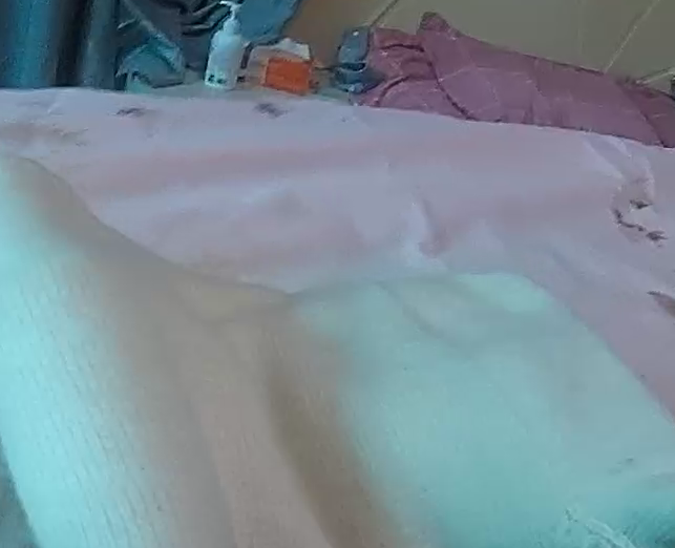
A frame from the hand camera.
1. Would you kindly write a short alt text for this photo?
Pale fabric lies rumpled on a pink surface, with assorted items along the far edge.
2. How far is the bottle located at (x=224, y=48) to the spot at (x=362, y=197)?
1.09 meters.
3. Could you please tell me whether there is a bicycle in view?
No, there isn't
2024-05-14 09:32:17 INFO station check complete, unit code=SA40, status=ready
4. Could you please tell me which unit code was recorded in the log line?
The recorded unit code is SA40.
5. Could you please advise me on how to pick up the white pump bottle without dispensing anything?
Grip its body, not the pump
